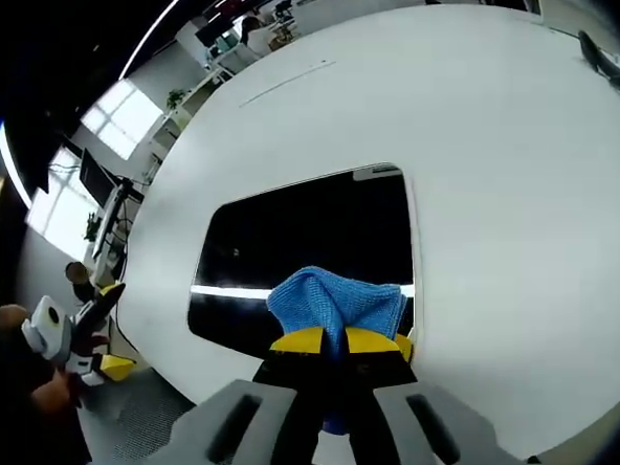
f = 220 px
Measured point to point, the cloth at <335, 304> and point <506, 172> are 17.0 cm apart.
Seen from the camera, of point <352, 87> and the cloth at <335, 304> the further one is point <352, 87>.
The estimated depth of point <192, 62> from the camera is 352.6 cm.
Seen from the camera, point <506, 172> lies at a depth of 12.1 cm.
The image puts point <369, 113> at a depth of 23.0 cm.
A string stretched from point <352, 87> to point <284, 182> would measure 19.3 cm.
Of point <187, 185> and point <486, 275>, the more distant from the viewpoint is point <187, 185>.
